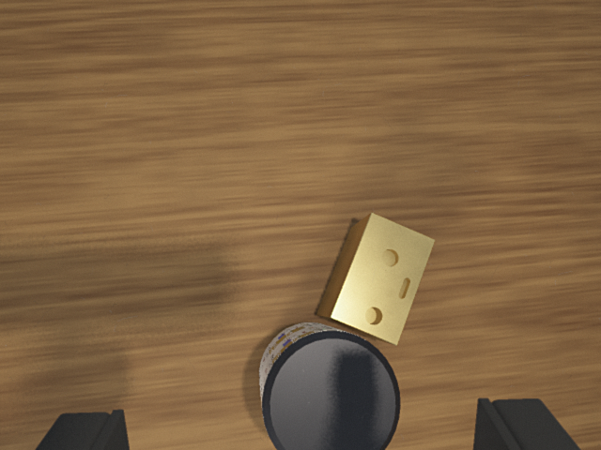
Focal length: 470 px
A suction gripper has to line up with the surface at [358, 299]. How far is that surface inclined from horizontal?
0 degrees

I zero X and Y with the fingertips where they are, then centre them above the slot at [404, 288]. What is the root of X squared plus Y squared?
9.5 centimeters

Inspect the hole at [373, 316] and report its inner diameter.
1.1 centimeters

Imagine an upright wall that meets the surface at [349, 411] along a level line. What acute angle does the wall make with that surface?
90 degrees

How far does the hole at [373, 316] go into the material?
1.5 centimeters

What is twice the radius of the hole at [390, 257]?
1.1 centimeters

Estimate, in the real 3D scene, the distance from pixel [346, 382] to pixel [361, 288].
7.0 centimeters

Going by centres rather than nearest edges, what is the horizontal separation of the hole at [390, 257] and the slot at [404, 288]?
2.2 centimeters

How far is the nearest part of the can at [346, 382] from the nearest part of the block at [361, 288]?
0.4 centimeters

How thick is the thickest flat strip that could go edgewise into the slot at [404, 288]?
0.5 centimeters

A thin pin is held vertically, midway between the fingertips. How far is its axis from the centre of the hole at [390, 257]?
9.8 centimeters

